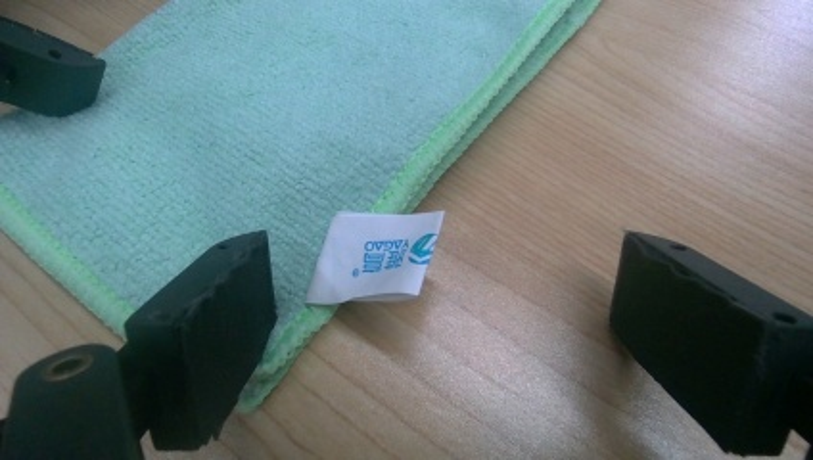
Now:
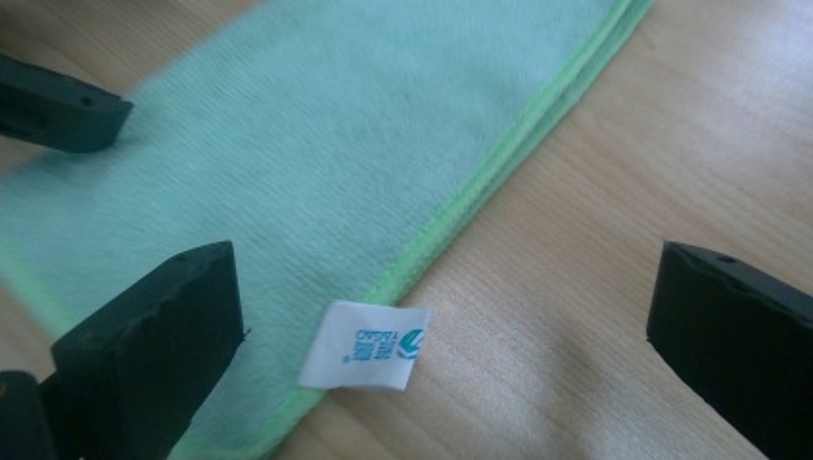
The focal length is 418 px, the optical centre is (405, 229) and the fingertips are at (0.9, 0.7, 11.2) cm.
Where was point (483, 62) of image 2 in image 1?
out of view
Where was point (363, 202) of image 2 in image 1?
[364, 114]
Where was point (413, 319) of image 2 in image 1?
[424, 223]
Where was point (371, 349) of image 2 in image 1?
[381, 260]
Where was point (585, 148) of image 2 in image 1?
[594, 69]
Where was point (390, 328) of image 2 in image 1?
[400, 236]
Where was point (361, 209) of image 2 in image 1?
[362, 121]
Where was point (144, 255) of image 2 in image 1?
[138, 183]
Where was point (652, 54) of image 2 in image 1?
out of view
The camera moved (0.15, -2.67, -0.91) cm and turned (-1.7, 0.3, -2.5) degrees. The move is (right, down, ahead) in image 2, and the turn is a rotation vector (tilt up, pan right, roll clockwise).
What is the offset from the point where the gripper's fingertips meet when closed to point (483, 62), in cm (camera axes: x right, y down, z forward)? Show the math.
Same point in image 1: out of view, so can't triangulate
Depth ≈ 15.7 cm
Right of the camera = (x − centre x) × depth / focal length = (483 − 405) × 15.7 / 418 = 2.9 cm
Down from the camera = (y − centre y) × depth / focal length = (62 − 229) × 15.7 / 418 = -6.3 cm
From the fingertips = (right, down, depth) − fingertips = (2.9, -6.3, 15.7) − (0.9, 0.7, 11.2) = (2.0, -7.0, 4.5) cm
Is that point where the fingertips would close? no
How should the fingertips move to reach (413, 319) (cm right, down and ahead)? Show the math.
Same point in image 1: (424, 223)
Lens distortion: small
Without the rotation = (424, 223) rotated by (1.7, -0.3, 2.5) degrees = (422, 211)
Disparity in y = 211 − 319 = -108 px
Pixels from centre = 211 − 229 = -18 px
Depth = (focal length × move down − pixels from centre × move ahead) / disparity = (418 × (-2.67) − (-18) × (-0.91)) / (-108) = (-1116.06 − 16.38) / (-108) = -1132.44 / (-108) = 10.5 cm
Right of the camera = (x − centre x) × depth / focal length = (413 − 405) × 10.5 / 418 = 0.2 cm
Down from the camera = (y − centre y) × depth / focal length = (319 − 229) × 10.5 / 418 = 2.3 cm
From the fingertips = (right, down, depth) − fingertips = (0.2, 2.3, 10.5) − (0.9, 0.7, 11.2) = (-0.7, 1.6, -0.7) cm
Is that point where the fingertips would close? maybe
